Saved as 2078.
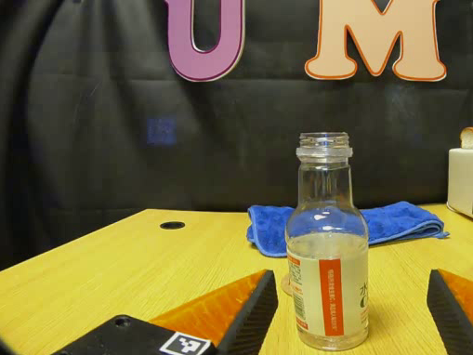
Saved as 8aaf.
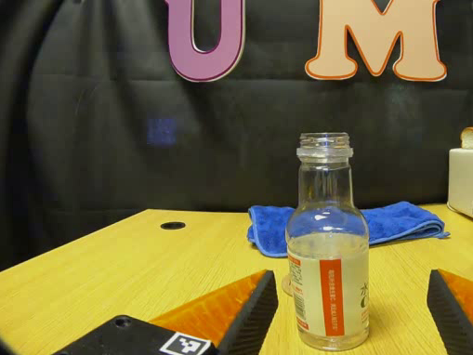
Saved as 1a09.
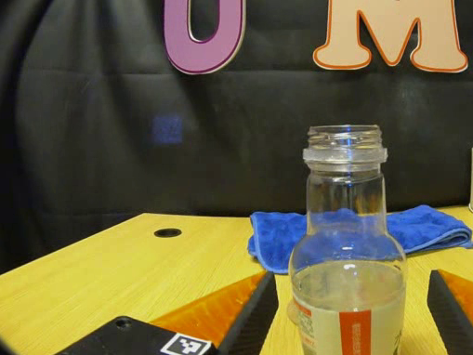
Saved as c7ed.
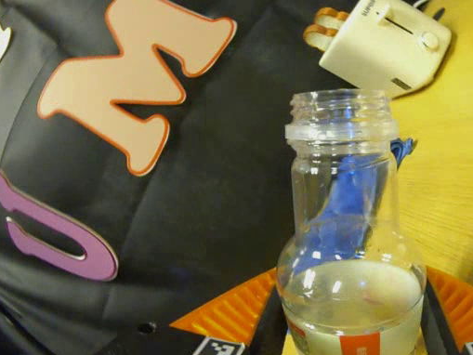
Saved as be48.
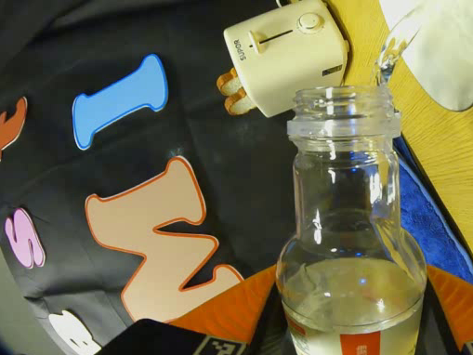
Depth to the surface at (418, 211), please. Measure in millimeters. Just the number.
315
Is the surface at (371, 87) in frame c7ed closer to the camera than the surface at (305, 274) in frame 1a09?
no
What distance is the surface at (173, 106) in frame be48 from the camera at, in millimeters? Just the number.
589
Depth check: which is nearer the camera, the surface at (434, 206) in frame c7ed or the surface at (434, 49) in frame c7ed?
surface at (434, 206) in frame c7ed
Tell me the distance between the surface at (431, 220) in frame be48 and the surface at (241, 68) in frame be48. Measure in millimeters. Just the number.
323
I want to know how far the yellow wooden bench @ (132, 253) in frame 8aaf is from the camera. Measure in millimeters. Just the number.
470
